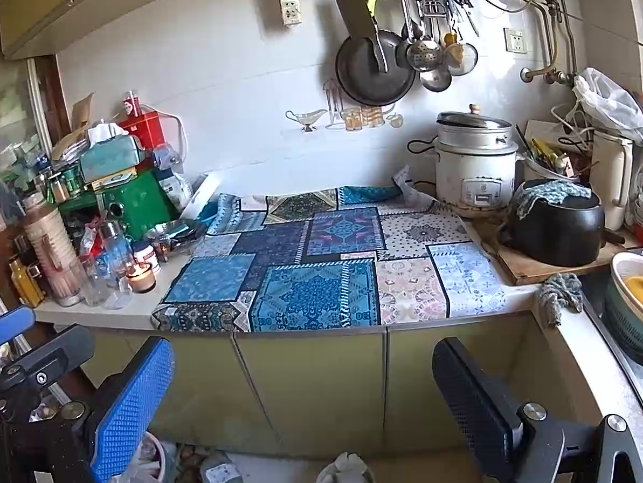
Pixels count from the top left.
A ruler laid along the blue patchwork cloth at (326, 294) would read about 247mm.
The distance of the white label at (219, 475) from the blue patchwork cloth at (326, 294) is about 796mm.
